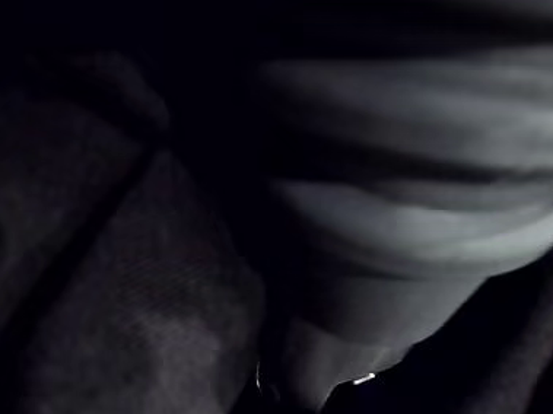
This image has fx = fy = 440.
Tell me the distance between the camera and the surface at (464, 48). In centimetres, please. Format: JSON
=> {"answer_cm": 4.8}
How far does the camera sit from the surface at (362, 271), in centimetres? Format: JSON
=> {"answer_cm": 6.1}
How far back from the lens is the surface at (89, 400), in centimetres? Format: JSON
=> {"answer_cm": 5.9}
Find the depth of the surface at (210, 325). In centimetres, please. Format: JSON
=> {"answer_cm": 6.9}
